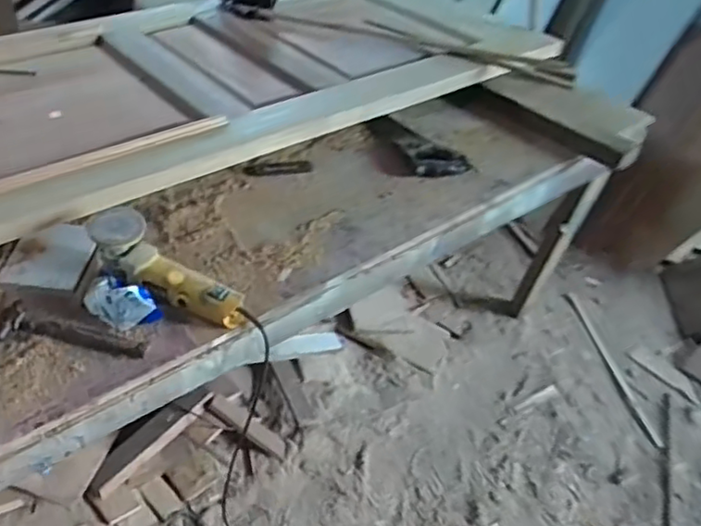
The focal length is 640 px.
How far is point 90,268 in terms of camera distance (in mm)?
1077

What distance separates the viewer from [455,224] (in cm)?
143.4

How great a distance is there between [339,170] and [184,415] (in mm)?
798

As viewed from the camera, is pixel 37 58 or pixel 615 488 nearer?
pixel 37 58

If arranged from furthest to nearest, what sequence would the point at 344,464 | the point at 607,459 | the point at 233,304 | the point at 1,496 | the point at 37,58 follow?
the point at 607,459 → the point at 344,464 → the point at 37,58 → the point at 1,496 → the point at 233,304

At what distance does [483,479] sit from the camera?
193.8cm

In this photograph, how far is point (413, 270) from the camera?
2356 millimetres

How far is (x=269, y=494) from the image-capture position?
171.6 centimetres

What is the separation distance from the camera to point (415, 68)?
1.84 metres

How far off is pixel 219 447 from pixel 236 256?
788 mm

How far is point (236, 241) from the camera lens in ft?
3.98

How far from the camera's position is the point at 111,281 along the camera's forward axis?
3.409 feet

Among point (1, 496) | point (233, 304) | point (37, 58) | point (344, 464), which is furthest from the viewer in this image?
point (344, 464)

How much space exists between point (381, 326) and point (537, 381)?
56.0 centimetres

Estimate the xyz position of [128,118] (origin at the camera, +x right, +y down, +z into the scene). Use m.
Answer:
(-0.473, -0.307, 1.325)

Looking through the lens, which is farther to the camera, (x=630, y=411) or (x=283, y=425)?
(x=630, y=411)

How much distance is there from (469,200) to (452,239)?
3.70 inches

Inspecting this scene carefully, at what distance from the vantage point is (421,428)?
78.37 inches

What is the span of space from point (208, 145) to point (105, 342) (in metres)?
0.52

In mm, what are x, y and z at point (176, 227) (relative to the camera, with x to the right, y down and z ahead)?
(-343, -71, 1229)

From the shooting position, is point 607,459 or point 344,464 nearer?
point 344,464

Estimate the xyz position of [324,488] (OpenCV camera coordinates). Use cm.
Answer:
(-7.5, 63.5, 178.2)

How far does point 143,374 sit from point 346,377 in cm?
120.3
